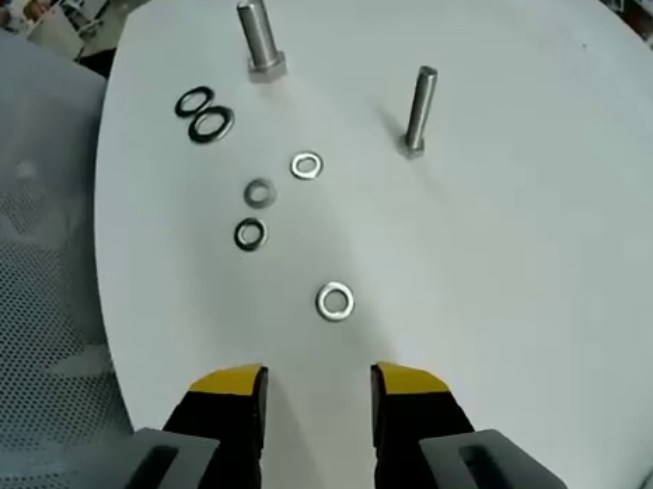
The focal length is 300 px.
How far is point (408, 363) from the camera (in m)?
0.12
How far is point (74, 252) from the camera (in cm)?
19.9
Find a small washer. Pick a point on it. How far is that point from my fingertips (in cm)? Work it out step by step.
Where the fingertips would meet: pixel (331, 357), depth: about 12.8 cm
Small washer: pixel (334, 287), depth: about 14.3 cm
Ahead = object depth - fingertip depth = 14.3 - 12.8 = 1.5 cm
Right of the fingertips: about 0.2 cm
Down from the fingertips: about -3.0 cm
Distance = sqrt(ahead^2 + right^2 + down^2) = sqrt(1.5^2 + 0.2^2 + (-3.0)^2) = 3.4 cm
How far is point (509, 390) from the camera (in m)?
0.11
